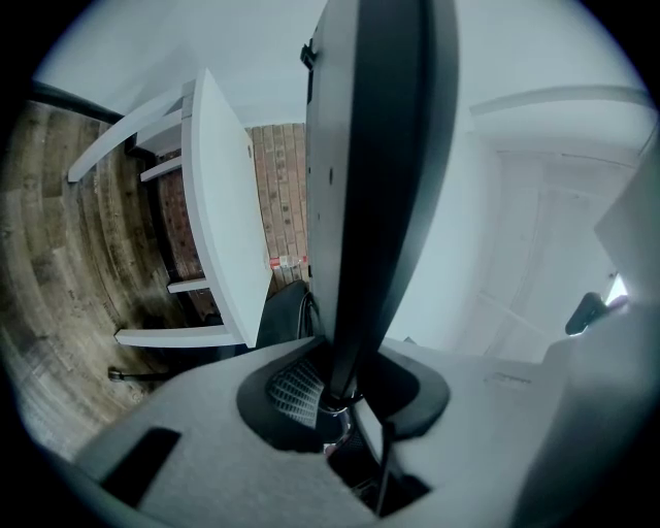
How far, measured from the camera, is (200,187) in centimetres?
24.7

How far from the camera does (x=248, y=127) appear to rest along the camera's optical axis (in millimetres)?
665

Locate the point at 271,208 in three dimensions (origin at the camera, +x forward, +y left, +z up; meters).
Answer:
(0.881, 0.361, 0.331)

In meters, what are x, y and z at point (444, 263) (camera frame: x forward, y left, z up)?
(1.300, -1.085, -0.002)

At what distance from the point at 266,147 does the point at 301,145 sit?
206mm

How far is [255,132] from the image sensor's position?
0.692 m

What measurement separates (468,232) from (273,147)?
5.904 ft

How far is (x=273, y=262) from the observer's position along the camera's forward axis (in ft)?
2.587

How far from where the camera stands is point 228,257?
376mm

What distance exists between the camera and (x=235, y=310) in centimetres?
37.6

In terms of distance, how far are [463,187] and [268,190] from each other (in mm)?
1511

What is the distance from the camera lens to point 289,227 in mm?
949

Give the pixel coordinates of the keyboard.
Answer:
[382, 155]

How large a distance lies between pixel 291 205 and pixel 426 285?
1345mm

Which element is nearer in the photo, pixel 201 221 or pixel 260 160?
pixel 201 221

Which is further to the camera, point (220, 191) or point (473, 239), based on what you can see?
point (473, 239)

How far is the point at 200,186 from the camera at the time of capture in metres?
0.247

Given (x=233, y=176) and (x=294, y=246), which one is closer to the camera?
(x=233, y=176)
